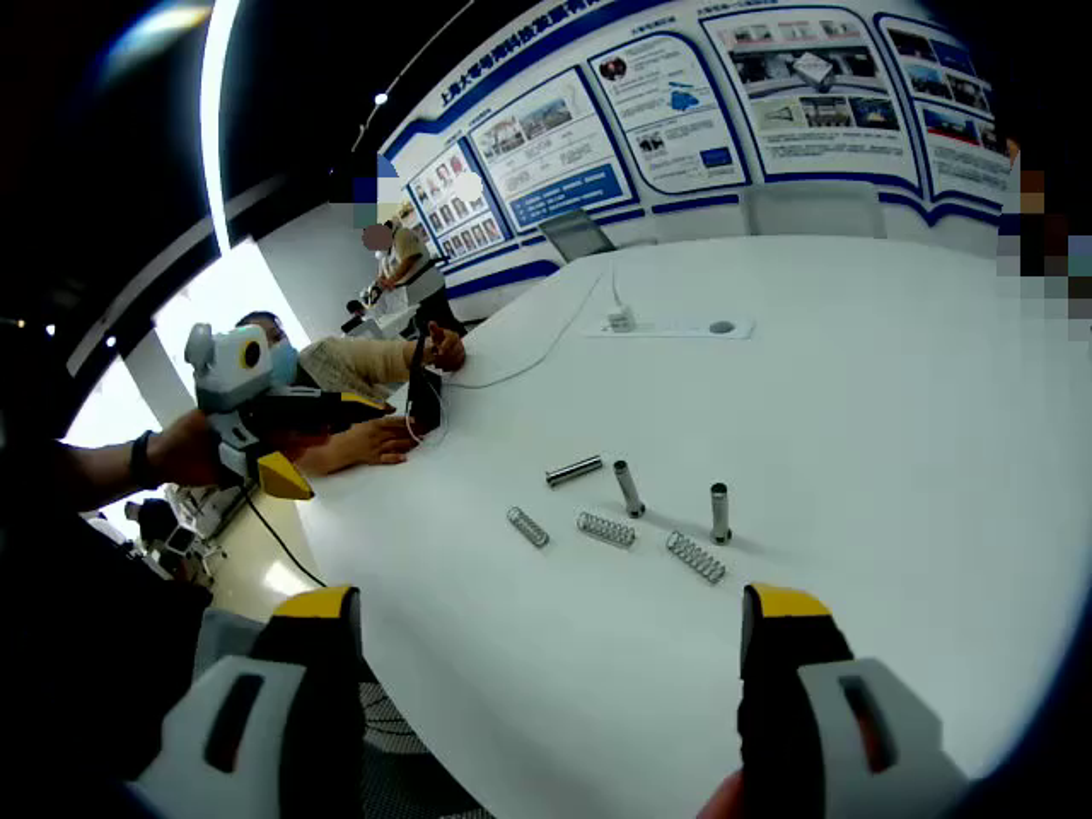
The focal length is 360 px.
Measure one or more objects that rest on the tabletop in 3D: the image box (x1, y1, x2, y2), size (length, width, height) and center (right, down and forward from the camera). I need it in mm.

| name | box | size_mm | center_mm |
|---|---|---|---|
| metal pin | [712, 483, 732, 544] | [12, 11, 55] | [121, 74, 218] |

